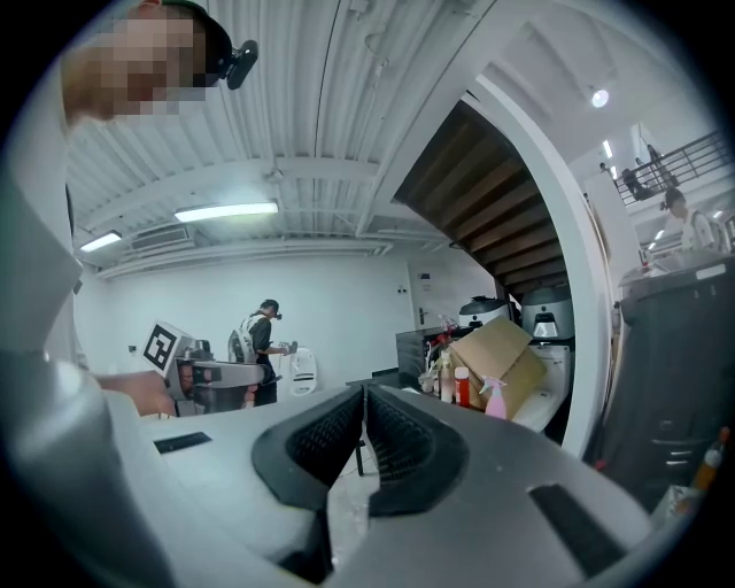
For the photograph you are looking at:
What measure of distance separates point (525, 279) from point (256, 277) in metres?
4.19

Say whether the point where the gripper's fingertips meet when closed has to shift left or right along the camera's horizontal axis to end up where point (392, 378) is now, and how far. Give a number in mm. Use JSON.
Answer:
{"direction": "right", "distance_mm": 199}

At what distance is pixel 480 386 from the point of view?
0.65m

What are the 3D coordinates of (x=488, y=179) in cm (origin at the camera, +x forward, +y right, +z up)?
(129.6, 118.7, 114.3)

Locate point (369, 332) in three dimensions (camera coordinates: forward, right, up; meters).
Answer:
(2.992, 0.028, -0.644)

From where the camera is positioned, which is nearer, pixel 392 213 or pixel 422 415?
pixel 422 415

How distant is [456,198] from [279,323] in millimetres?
3018

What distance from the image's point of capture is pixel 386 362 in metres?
3.01

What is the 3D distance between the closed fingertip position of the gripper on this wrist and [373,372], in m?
3.09

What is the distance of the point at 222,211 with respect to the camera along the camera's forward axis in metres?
1.36

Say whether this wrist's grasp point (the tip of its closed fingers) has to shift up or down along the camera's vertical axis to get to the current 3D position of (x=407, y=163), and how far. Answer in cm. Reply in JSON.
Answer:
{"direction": "up", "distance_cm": 129.9}

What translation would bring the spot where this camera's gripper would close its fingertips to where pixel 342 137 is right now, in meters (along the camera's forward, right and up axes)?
(1.115, -0.217, 1.486)

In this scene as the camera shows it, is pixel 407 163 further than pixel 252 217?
No

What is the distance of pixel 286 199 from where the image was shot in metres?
1.91

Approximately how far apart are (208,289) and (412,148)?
3.45m

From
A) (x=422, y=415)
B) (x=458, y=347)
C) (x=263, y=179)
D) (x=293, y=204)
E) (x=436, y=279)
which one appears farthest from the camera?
(x=436, y=279)

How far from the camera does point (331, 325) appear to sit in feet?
9.23

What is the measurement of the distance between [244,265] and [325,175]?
2.08 meters

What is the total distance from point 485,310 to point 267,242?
2.98 m

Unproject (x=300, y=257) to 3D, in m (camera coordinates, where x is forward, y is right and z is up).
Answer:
(2.837, -1.166, 0.662)

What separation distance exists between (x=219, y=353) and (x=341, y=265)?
100.08 inches

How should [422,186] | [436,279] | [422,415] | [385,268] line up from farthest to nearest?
[436,279] > [385,268] > [422,186] > [422,415]

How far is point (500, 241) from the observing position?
1905mm

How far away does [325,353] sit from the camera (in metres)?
2.71

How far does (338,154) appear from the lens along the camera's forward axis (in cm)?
141.0

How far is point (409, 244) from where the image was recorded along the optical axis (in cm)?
354.1
